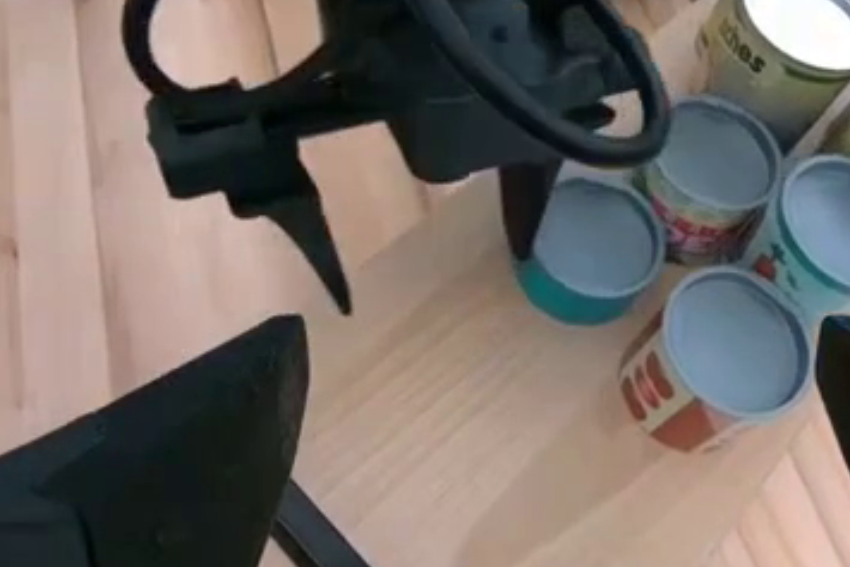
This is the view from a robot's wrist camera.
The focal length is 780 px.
The teal can at pixel (x=590, y=266) sits 24 cm from the gripper's fingertips.
To line the gripper up with the silver-topped can at pixel (x=791, y=34), it should move 12 cm right and 1 cm up.
The silver-topped can at pixel (x=791, y=34) sits 35 cm from the camera.
